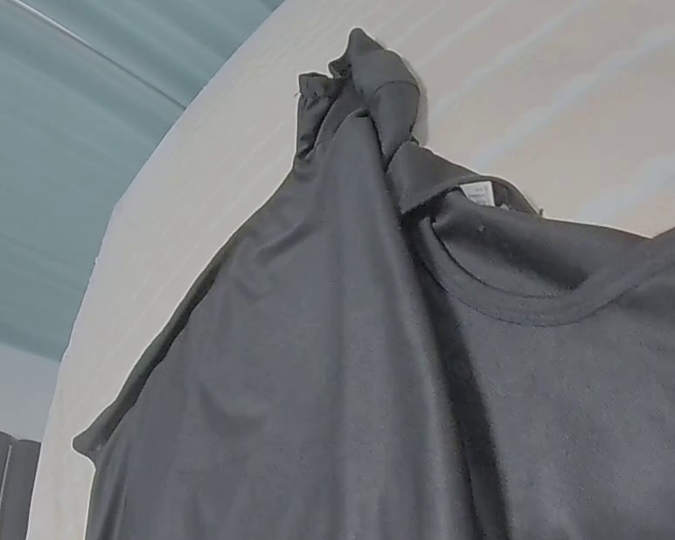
**Question:** How far away from the viewer does the spot at pixel (502, 87) sit?
**Answer:** 26.4cm

**Question:** How far away from the viewer does the spot at pixel (51, 342) sit?
**Answer:** 226.8cm

**Question:** How far away from the viewer does the spot at pixel (623, 183) sit?
**Answer:** 17.0cm

**Question:** How far away from the viewer does the spot at pixel (183, 481) sit?
**Answer:** 29.4cm

